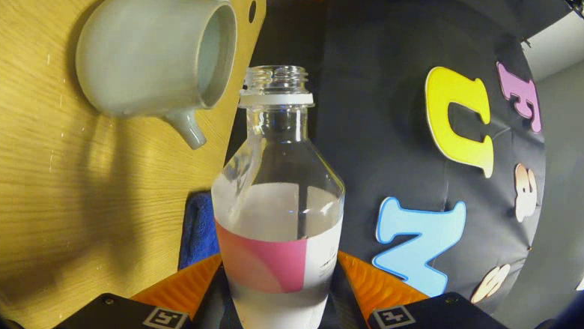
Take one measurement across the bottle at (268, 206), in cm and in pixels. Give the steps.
Physical size ≈ 5.1 cm
Edge pixels: (213, 206), (343, 206)
Apparent size = 343 - 213 = 130 px
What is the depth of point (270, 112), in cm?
8.7
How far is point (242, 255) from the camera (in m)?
0.082
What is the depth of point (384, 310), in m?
0.061
